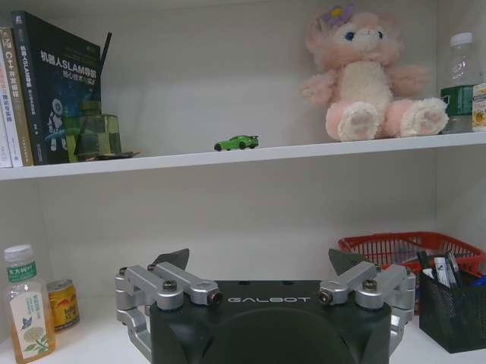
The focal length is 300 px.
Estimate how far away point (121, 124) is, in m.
0.700
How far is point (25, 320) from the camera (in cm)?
51.8
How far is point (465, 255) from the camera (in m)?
0.612
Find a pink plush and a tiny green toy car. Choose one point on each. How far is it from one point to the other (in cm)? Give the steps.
Pink plush: pixel (357, 48), depth ≈ 55.3 cm
Tiny green toy car: pixel (241, 142), depth ≈ 50.9 cm
Gap in the image plane ≈ 28.1 cm
Depth gap = 55.3 - 50.9 = 4.4 cm
Distance = sqrt(gap in the image plane^2 + depth gap^2) = sqrt(28.1^2 + 4.4^2) = 28.4 cm
